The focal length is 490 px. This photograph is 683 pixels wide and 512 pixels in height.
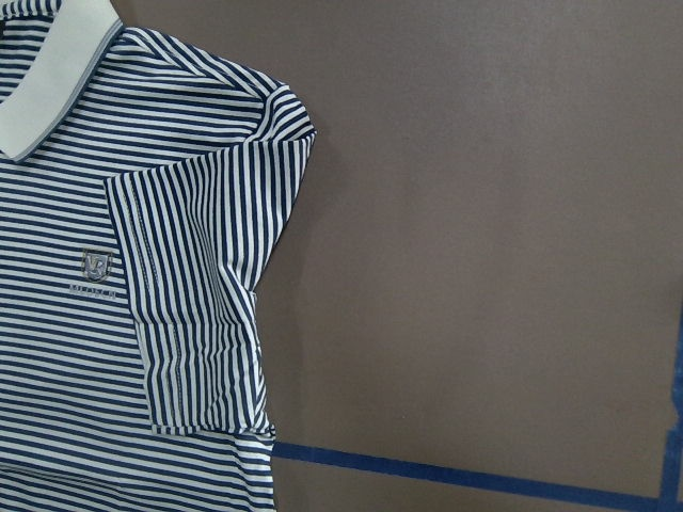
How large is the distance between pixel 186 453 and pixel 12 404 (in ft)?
0.40

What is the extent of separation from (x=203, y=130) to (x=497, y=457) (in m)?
0.27

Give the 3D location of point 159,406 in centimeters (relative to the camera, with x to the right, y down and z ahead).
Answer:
(-11.3, 9.4, 30.3)

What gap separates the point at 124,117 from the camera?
0.32m

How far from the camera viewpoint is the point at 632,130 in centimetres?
28.9

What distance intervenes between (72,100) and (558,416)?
0.36 metres

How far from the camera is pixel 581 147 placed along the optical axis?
0.29 m

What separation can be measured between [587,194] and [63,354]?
33.8cm

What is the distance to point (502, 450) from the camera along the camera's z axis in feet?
0.96

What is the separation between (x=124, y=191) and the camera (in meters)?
0.31

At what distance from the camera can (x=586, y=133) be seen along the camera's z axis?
291mm

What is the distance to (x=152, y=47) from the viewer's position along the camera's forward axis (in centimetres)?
31.7

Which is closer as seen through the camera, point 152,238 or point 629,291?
point 629,291

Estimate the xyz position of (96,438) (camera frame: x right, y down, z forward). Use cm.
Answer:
(-15.5, 11.7, 31.1)

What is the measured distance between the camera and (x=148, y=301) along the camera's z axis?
0.31 m

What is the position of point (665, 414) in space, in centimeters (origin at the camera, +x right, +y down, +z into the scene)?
(18.7, 9.3, 28.4)

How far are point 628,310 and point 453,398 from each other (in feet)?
0.37

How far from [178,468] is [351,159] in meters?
0.22

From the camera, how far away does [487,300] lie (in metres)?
0.29
